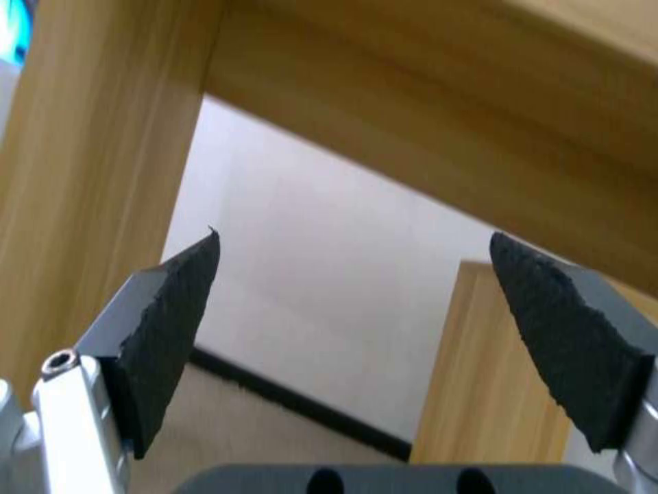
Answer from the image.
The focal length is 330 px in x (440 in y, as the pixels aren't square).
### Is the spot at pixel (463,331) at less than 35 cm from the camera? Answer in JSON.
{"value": false}

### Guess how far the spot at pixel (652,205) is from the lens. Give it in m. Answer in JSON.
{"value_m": 0.682}

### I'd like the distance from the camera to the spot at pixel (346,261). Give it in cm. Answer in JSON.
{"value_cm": 104.2}

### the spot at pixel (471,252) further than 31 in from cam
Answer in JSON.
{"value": true}

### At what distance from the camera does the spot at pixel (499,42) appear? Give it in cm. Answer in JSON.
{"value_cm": 46.1}

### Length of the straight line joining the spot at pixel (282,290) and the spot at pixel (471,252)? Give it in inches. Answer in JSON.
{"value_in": 23.5}

